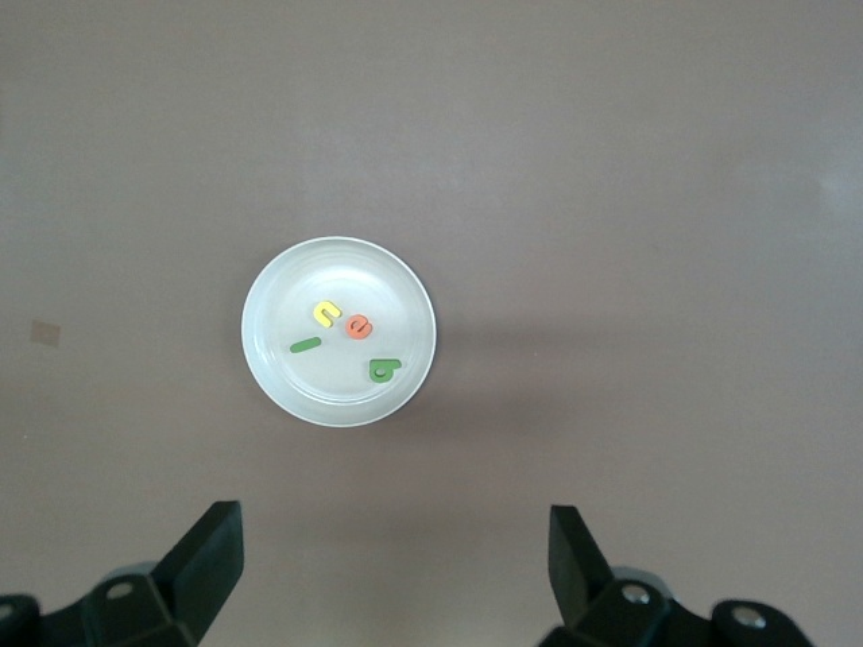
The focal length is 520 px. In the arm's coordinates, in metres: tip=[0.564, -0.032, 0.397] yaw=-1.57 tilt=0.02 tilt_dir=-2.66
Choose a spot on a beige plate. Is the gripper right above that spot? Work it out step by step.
Beige plate: pixel (277, 367)
Where the gripper would land: (418, 334)
Error right in the image ≈ -0.150 m
Error up in the image ≈ -0.033 m
Image right, in the arm's axes = (cos(yaw), sin(yaw)) = (cos(-1.57), sin(-1.57)) = (0.001, -1.000)
Image up, in the arm's axes = (-sin(yaw), cos(yaw)) = (1.000, 0.001)
Move = error right × image right + error up × image up = -0.150 × (0.001, -1.000) + (-0.033) × (1.000, 0.001) = (-0.033, 0.150) m
New position = tip + move = (0.564, -0.032) + (-0.033, 0.150) = (0.531, 0.118) m
Distance to move = √((-0.033)² + 0.150²) = 0.154 m
Lined up (within 0.02 m)? 0.154 ≥ 0.02, so no
